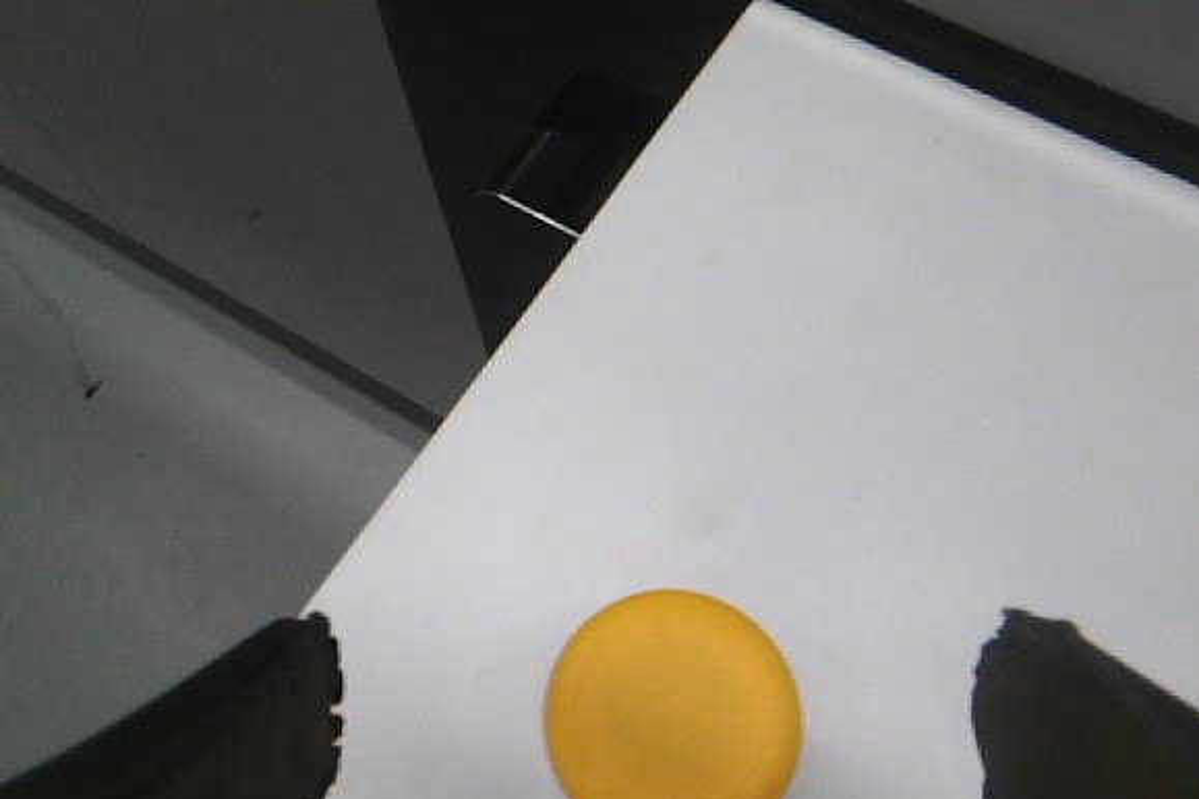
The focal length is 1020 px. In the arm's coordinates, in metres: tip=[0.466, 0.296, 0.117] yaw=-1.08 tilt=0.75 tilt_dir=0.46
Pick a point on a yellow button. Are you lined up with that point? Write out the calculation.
Yellow button: pixel (674, 708)
Going straight down, the gripper lands at: (645, 772)
Error right in the picture ≈ 0.004 m
Error up in the picture ≈ 0.009 m
Picture right, in the arm's axes = (cos(yaw), sin(yaw)) = (cos(-1.08), sin(-1.08)) = (0.471, -0.882)
Picture up, in the arm's axes = (-sin(yaw), cos(yaw)) = (0.882, 0.471)
Move = error right × picture right + error up × picture up = 0.004 × (0.471, -0.882) + 0.009 × (0.882, 0.471) = (0.010, 0.001) m
Goal = tip + move = (0.466, 0.296) + (0.010, 0.001) = (0.476, 0.297) m
Length of the move = √(0.010² + 0.001²) = 0.010 m
Lined up (within 0.02 m)? 0.010 < 0.02, so yes
